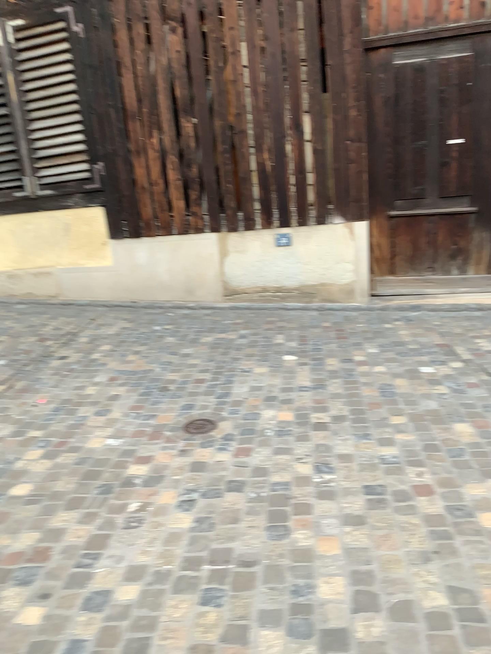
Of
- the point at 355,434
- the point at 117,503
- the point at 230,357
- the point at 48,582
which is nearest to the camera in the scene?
the point at 48,582

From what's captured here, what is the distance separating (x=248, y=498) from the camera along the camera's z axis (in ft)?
7.70

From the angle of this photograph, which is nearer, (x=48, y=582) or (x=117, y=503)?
(x=48, y=582)

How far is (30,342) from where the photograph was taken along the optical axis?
4.61 meters

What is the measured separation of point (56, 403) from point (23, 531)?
1276 millimetres

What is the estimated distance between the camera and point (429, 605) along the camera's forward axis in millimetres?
1709

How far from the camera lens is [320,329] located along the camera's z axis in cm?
457

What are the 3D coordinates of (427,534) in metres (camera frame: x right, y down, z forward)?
(0.67, 0.77, 2.02)

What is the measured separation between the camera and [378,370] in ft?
11.8

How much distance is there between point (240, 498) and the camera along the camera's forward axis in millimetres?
2350

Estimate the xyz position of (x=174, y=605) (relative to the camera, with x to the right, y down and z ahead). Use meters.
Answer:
(-0.24, 0.92, 1.80)

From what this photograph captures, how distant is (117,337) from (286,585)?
3165 millimetres

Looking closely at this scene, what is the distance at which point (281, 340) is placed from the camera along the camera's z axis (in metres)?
4.38

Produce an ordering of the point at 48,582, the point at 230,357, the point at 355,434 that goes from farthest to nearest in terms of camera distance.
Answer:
the point at 230,357, the point at 355,434, the point at 48,582

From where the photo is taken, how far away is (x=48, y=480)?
2.62 meters

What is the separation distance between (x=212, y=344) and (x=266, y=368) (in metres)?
0.70

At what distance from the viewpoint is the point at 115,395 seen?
3516 mm

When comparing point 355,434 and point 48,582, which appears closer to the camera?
point 48,582

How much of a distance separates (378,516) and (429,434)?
28.6 inches

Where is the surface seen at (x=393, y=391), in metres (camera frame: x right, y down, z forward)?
(0.88, 0.39, 3.26)

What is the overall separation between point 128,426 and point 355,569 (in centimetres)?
163

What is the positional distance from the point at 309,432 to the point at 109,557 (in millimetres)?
1208

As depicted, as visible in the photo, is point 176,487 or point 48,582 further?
point 176,487
